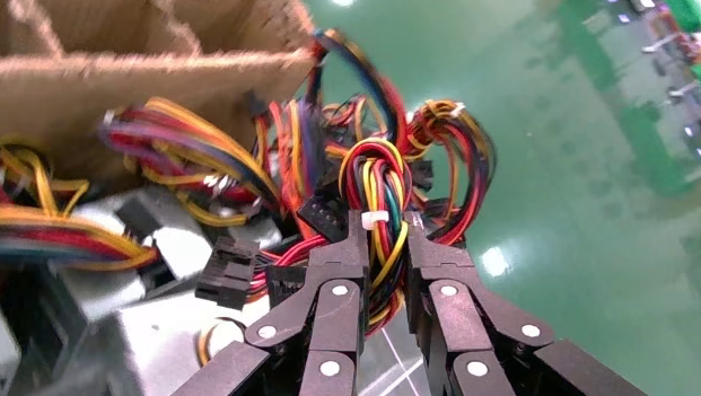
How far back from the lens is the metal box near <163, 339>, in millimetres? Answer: Around 259 millimeters
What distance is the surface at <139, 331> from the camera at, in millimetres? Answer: Around 254 millimeters
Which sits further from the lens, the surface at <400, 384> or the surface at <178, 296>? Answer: The surface at <400, 384>
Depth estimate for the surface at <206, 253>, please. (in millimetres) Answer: Around 300 millimeters
